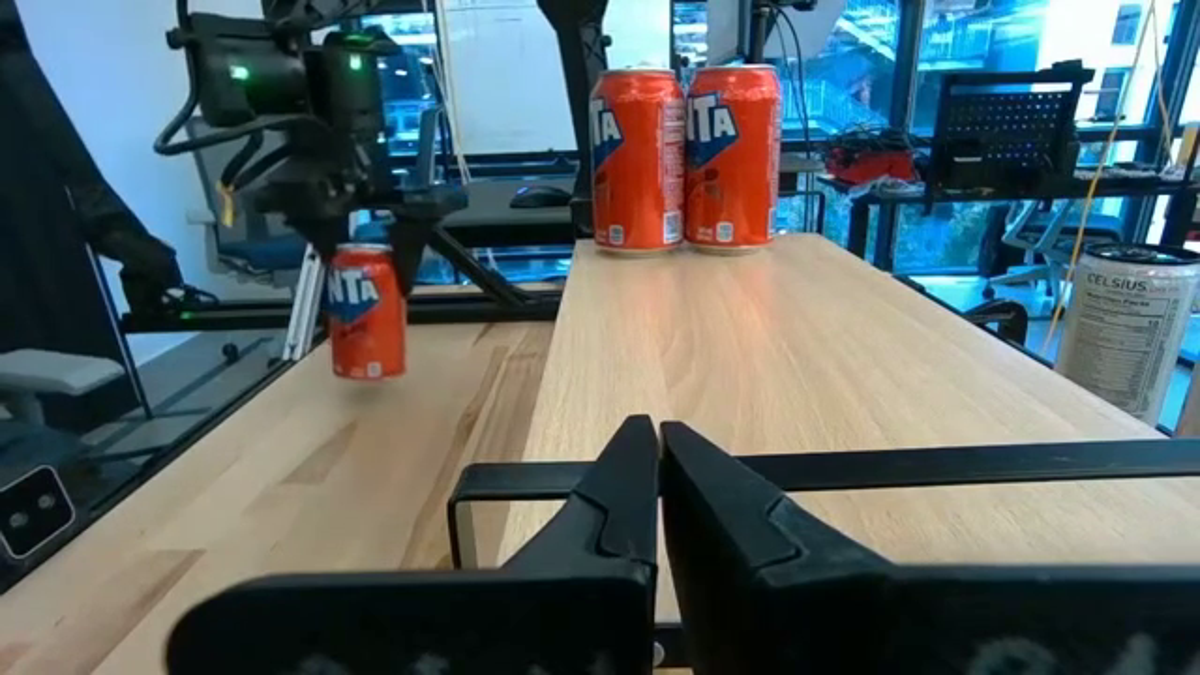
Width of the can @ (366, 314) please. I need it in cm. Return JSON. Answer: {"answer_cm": 6.6}
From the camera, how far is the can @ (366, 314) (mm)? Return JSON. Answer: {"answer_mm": 523}
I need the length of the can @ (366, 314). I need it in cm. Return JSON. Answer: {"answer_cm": 11.9}
